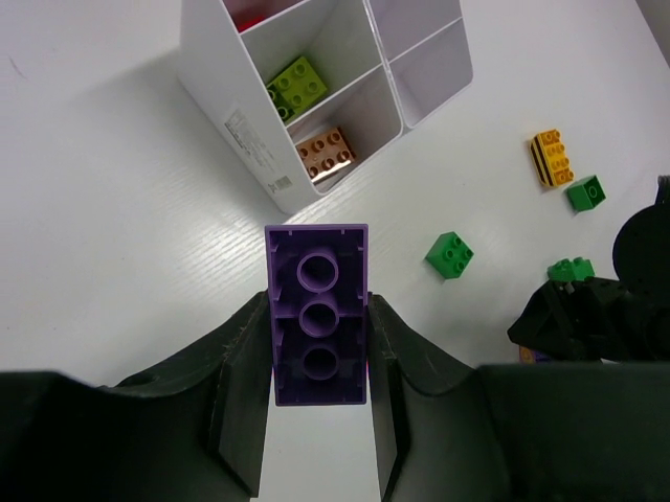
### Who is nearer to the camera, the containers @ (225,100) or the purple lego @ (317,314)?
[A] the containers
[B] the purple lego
B

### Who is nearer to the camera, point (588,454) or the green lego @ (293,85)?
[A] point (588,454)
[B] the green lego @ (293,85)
A

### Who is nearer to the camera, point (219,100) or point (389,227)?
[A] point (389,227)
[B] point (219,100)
B

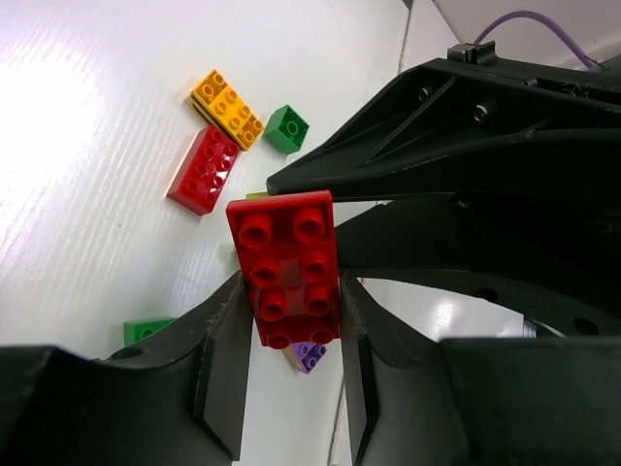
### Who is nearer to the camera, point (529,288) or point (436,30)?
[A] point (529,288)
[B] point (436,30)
A

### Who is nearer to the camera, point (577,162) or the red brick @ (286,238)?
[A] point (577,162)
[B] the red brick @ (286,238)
A

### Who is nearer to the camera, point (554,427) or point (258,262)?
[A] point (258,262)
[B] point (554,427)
B

